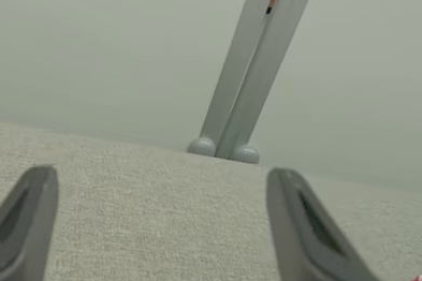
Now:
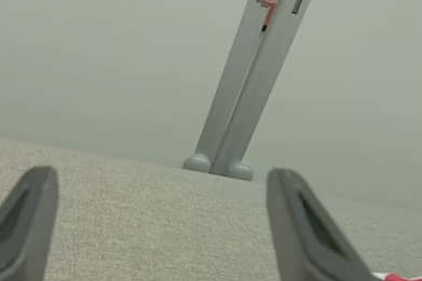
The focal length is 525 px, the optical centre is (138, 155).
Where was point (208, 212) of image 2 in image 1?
[216, 198]
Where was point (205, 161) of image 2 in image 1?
[210, 144]
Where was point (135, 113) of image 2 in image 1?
[137, 96]
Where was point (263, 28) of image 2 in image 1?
[269, 8]
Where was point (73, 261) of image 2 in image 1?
[75, 252]
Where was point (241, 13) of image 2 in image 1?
out of view
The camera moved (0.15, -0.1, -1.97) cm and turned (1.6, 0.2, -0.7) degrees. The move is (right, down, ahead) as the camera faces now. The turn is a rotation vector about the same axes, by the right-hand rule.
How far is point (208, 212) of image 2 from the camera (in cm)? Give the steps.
In image 1: (216, 198)
Lens distortion: small
Corrected for the turn = (216, 198) rotated by (-1.6, -0.2, 0.7) degrees = (214, 214)
Disparity in x = 214 - 208 = 6 px, too small to triangulate
Depth ~ 38.3 cm
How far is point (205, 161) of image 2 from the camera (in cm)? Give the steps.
In image 1: (210, 144)
Lens distortion: small
Corrected for the turn = (210, 144) rotated by (-1.6, -0.2, 0.7) degrees = (208, 160)
Disparity in x = 208 - 205 = 3 px, too small to triangulate
Depth ~ 76.7 cm
